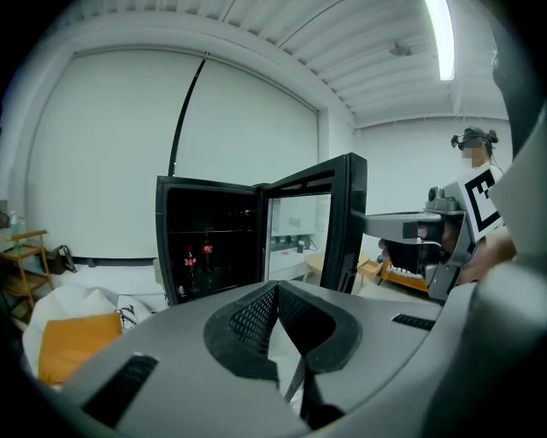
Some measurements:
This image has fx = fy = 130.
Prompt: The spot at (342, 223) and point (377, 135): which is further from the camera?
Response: point (377, 135)

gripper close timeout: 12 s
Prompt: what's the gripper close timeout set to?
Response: The gripper close timeout is 12 s.

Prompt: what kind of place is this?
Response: It's an indoor room with white walls and large pale blinds.

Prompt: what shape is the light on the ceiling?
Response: It's a long, straight tube.

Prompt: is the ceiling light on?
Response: Yes, it's on.

